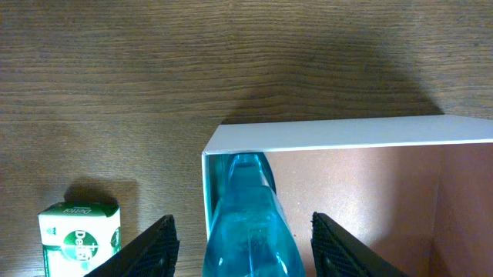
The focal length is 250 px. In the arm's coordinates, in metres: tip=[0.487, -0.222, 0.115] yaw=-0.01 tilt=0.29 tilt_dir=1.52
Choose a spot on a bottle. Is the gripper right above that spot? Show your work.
Bottle: pixel (252, 250)
Where the gripper would land: (244, 227)
Error right in the picture ≈ 0.002 m
Error up in the picture ≈ -0.001 m
Picture right, in the arm's axes = (cos(yaw), sin(yaw)) = (cos(-0.01), sin(-0.01)) = (1.000, -0.010)
Picture up, in the arm's axes = (-sin(yaw), cos(yaw)) = (0.010, 1.000)
Move = error right · picture right + error up · picture up = 0.002 · (1.000, -0.010) + (-0.001) · (0.010, 1.000) = (0.002, -0.001) m
Goal = tip + move = (0.487, -0.222) + (0.002, -0.001) = (0.489, -0.223) m
Length of the move = √(0.002² + (-0.001)²) = 0.002 m
Lined up (within 0.02 m)? 0.002 < 0.02, so yes
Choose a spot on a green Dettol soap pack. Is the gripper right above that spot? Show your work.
Green Dettol soap pack: pixel (79, 226)
Where the gripper would land: (244, 227)
Error right in the picture ≈ -0.130 m
Error up in the picture ≈ -0.053 m
Picture right, in the arm's axes = (cos(yaw), sin(yaw)) = (cos(-0.01), sin(-0.01)) = (1.000, -0.010)
Picture up, in the arm's axes = (-sin(yaw), cos(yaw)) = (0.010, 1.000)
Move = error right · picture right + error up · picture up = -0.130 · (1.000, -0.010) + (-0.053) · (0.010, 1.000) = (-0.131, -0.052) m
Goal = tip + move = (0.487, -0.222) + (-0.131, -0.052) = (0.356, -0.274) m
Length of the move = √((-0.131)² + (-0.052)²) = 0.141 m
Lined up (within 0.02 m)? 0.141 ≥ 0.02, so no
